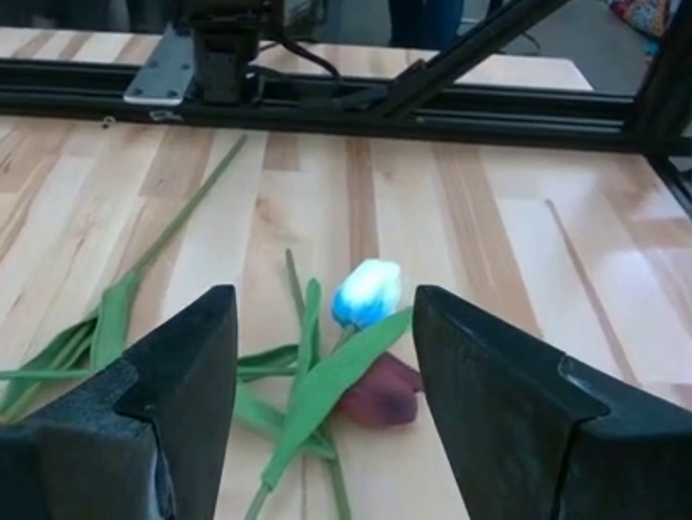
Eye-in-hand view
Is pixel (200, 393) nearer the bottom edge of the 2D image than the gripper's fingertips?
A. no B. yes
B.
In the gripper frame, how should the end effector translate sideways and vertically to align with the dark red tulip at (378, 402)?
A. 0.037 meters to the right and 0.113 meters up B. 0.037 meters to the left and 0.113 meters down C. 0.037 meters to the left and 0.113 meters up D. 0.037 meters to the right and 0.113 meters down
D.
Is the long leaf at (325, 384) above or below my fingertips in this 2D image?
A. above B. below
B.
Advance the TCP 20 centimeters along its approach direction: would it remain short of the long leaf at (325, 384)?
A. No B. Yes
A.
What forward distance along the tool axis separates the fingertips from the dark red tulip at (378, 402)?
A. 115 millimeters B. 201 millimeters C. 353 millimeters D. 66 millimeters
A.
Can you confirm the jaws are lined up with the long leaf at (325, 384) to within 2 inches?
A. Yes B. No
B.
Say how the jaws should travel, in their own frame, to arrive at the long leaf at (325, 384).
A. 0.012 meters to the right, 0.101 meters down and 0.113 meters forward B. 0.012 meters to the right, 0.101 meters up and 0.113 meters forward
A.
